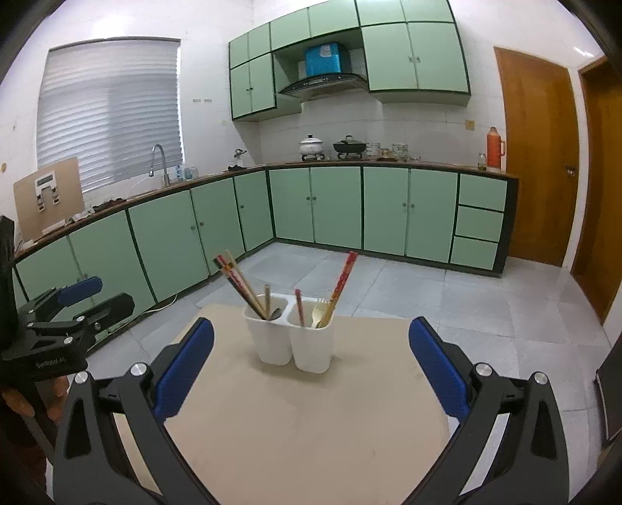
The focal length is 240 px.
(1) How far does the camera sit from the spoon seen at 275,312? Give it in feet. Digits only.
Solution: 1.2
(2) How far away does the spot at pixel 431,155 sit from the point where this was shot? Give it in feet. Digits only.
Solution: 5.8
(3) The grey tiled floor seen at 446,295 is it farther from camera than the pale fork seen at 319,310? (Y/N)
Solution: Y
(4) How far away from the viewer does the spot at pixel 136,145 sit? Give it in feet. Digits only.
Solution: 4.6
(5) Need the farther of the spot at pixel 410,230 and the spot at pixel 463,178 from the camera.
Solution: spot at pixel 410,230
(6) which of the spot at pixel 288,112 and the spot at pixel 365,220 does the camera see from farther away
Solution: spot at pixel 288,112
